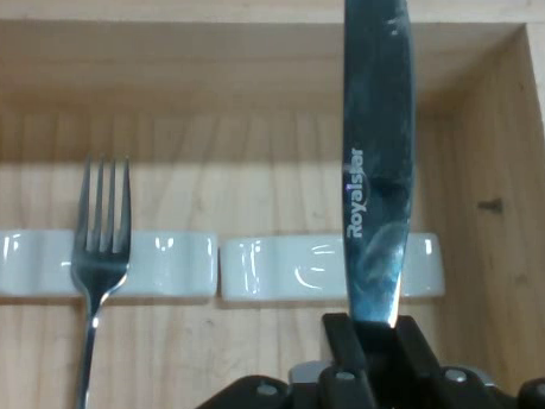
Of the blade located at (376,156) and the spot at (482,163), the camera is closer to the blade located at (376,156).
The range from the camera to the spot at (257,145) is 0.401 meters.
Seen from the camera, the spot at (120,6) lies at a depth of 0.322 meters.
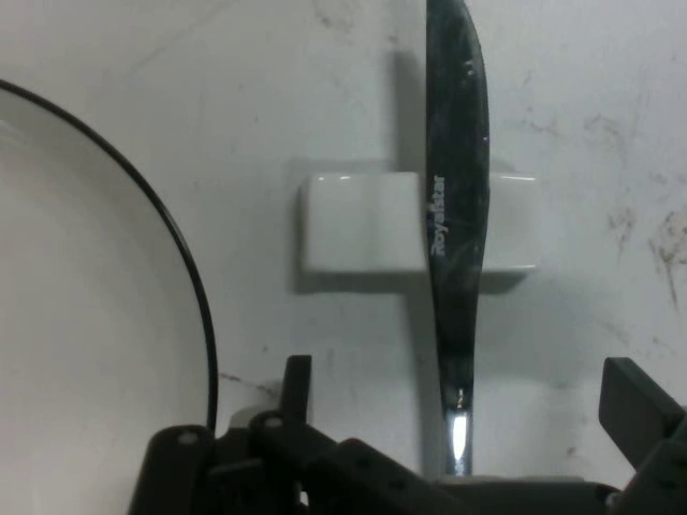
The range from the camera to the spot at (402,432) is 0.204 meters.
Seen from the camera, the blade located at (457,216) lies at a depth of 0.187 meters.
